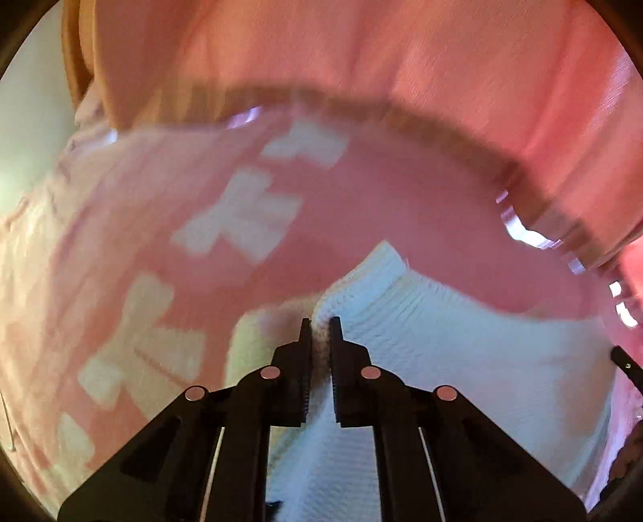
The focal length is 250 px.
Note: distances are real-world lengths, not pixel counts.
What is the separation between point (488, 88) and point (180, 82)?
1.319 ft

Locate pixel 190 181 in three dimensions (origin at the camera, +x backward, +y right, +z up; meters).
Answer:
(-0.232, -0.140, 0.087)

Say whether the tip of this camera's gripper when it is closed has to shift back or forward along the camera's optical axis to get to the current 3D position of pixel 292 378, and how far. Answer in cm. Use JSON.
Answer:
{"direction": "back", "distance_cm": 5.3}

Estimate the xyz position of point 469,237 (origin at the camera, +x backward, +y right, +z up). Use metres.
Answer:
(-0.257, 0.176, 0.030)

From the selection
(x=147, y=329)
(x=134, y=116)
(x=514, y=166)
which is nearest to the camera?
(x=147, y=329)

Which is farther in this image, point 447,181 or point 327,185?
point 447,181

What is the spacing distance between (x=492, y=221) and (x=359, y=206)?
0.209 m

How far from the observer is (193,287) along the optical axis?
6.76 inches

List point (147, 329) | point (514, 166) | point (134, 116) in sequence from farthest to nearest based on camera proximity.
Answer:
point (514, 166) > point (134, 116) > point (147, 329)

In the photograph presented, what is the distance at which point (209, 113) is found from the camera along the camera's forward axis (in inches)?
10.73

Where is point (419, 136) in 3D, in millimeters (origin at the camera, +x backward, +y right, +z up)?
(-296, 138, 175)

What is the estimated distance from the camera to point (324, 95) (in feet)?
0.860

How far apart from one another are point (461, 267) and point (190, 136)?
0.368m

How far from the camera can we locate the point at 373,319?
0.158m

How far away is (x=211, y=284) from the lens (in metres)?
0.176

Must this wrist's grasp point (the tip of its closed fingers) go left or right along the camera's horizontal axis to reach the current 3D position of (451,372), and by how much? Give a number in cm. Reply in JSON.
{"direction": "right", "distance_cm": 9.4}

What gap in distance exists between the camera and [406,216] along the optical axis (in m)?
0.253

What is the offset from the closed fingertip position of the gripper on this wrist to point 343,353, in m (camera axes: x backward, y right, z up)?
(0.040, 0.009, 0.000)

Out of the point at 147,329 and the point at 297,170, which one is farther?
the point at 297,170

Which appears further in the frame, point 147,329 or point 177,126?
point 177,126

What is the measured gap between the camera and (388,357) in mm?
146

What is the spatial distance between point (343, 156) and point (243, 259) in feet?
0.619

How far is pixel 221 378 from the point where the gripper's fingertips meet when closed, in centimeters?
7.7

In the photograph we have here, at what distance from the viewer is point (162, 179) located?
8.96 inches

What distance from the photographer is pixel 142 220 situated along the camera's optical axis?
0.195 meters

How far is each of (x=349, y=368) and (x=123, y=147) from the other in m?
0.392

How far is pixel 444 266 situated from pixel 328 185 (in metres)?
0.148
